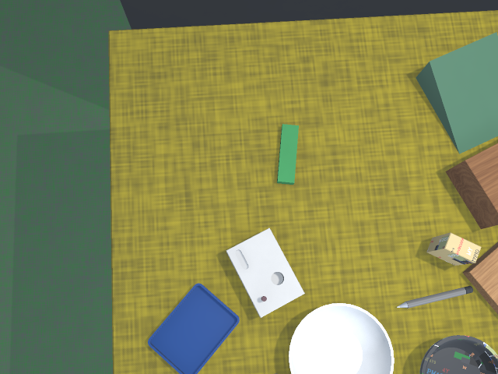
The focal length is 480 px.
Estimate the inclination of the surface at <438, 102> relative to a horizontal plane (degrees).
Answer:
89
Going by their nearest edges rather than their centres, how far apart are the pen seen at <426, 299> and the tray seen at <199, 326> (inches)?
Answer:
7.8
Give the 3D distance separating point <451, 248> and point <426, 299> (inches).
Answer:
3.1
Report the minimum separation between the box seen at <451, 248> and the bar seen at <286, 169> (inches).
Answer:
7.6
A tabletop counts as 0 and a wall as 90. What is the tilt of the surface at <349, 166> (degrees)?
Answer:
0
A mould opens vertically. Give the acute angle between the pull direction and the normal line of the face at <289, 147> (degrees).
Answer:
0
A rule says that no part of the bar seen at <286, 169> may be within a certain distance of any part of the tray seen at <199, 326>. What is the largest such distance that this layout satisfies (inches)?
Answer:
6.4
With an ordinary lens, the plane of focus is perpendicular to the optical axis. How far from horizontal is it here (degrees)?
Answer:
13
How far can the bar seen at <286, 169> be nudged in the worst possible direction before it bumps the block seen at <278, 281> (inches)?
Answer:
2.5
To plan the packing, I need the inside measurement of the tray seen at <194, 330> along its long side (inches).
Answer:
3.6
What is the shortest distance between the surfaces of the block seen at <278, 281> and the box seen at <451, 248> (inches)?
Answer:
6.8
